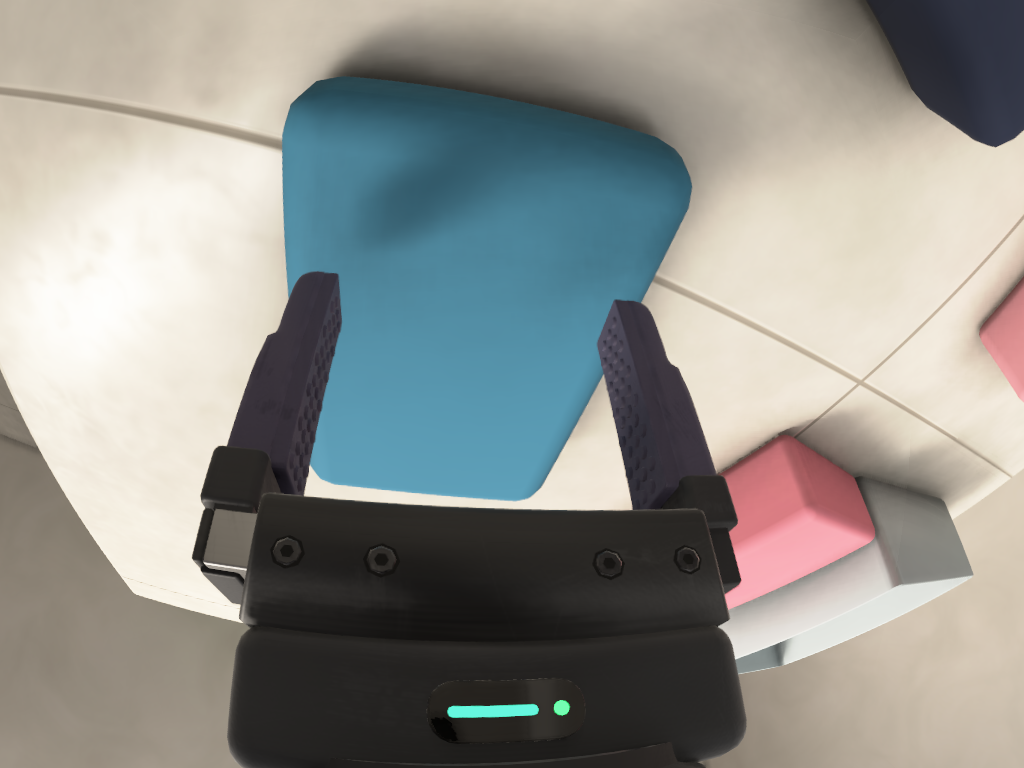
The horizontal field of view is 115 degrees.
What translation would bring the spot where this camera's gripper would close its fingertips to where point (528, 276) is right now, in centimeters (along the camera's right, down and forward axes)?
(1.4, -1.2, 1.9)

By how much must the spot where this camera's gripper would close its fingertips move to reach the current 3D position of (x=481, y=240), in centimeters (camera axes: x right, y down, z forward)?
(0.1, -2.0, 0.8)

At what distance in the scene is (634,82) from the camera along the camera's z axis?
0.439 ft

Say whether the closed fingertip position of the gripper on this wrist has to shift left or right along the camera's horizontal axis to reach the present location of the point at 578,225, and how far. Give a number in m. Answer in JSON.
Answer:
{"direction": "right", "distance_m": 0.028}

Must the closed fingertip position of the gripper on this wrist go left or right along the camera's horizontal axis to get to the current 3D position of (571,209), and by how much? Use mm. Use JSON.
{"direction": "right", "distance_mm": 25}

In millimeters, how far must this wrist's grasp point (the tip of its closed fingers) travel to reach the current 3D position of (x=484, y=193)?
30

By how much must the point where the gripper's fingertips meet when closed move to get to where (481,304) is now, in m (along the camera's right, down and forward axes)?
(0.000, -0.005, 0.026)

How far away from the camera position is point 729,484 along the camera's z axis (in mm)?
299

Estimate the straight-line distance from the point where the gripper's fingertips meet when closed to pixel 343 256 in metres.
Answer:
0.044

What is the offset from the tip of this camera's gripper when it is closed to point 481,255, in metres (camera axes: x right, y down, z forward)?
(0.001, -0.017, 0.012)

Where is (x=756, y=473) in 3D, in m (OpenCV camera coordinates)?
(0.150, 0.055, 0.285)

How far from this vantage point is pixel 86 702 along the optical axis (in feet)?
3.796

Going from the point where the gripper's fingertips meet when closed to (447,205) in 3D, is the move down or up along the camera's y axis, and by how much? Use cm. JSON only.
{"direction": "up", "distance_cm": 2.8}

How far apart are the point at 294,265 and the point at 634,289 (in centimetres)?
10.5

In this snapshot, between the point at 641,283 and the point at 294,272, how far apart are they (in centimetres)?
10.7

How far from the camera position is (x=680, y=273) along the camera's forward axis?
0.628 feet

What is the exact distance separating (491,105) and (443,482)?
0.167 meters

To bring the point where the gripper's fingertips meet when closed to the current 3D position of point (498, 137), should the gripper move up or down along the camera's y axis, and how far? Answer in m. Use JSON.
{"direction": "up", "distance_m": 0.042}

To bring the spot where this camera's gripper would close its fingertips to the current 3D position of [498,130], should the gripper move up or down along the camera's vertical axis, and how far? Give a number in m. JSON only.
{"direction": "up", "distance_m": 0.044}

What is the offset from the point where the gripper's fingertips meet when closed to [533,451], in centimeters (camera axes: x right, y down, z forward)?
(1.8, 4.8, 8.9)
